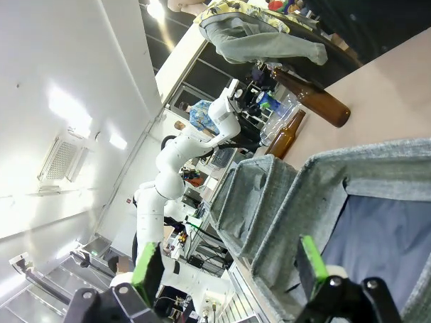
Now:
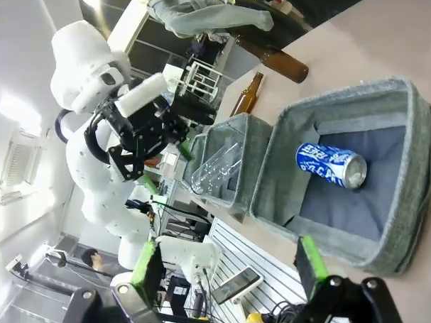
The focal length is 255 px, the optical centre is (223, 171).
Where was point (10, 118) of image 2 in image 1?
[59, 116]
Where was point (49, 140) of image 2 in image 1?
[97, 143]
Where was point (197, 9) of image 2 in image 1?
[249, 35]
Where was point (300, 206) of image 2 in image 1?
hidden
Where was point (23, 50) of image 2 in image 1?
[79, 53]
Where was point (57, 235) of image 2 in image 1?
[90, 234]
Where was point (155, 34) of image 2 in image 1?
[217, 56]
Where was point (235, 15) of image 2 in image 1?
[288, 45]
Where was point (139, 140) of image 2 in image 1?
moved
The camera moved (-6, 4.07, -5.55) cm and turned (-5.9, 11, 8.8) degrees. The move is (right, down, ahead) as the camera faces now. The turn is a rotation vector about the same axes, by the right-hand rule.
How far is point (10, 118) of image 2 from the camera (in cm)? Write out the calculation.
In image 1: (59, 116)
Lens distortion: too large to triangulate
Depth by eye ≈ 196.8 cm
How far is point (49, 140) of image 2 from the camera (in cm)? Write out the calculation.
In image 1: (97, 143)
Lens distortion: too large to triangulate
Depth by eye ≈ 328.4 cm
